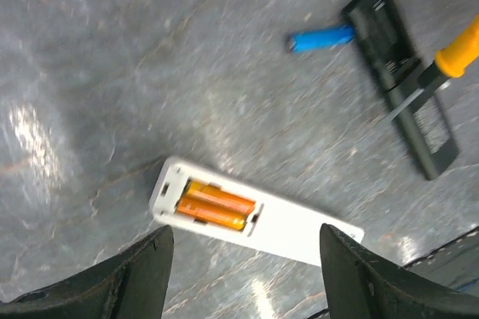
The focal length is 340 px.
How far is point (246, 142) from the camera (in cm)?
21.0
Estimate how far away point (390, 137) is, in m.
0.255
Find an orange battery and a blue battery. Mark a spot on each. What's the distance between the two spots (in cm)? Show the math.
Orange battery: pixel (198, 190), depth: about 18.4 cm
Blue battery: pixel (338, 36), depth: about 20.6 cm
Gap in the image plane: about 12.7 cm
Depth gap = 20.6 - 18.4 = 2.2 cm
Total distance = sqrt(gap in the image plane^2 + depth gap^2) = sqrt(12.7^2 + 2.2^2) = 12.9 cm
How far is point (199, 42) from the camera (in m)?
0.183
